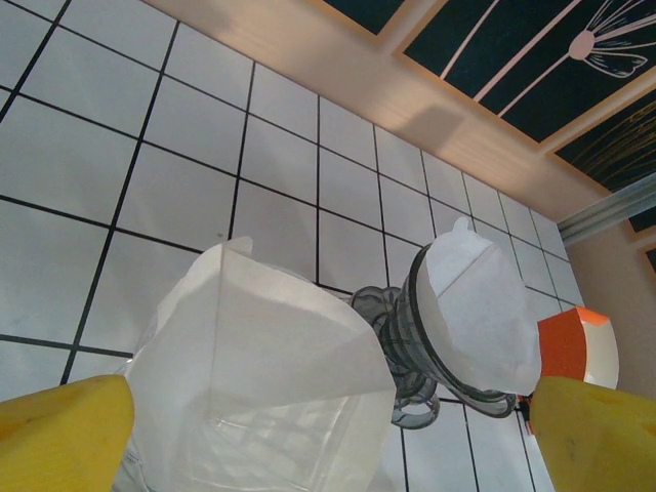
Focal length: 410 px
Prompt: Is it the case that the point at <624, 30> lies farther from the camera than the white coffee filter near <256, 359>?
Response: Yes.

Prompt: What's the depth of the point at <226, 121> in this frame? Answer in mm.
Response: Around 454 millimetres.

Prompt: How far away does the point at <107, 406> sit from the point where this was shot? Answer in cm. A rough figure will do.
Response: Around 8 centimetres.

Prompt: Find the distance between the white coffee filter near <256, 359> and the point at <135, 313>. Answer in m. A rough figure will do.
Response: Around 0.16 metres.

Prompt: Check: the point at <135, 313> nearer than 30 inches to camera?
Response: Yes.

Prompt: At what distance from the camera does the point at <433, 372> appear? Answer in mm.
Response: Around 240 millimetres.

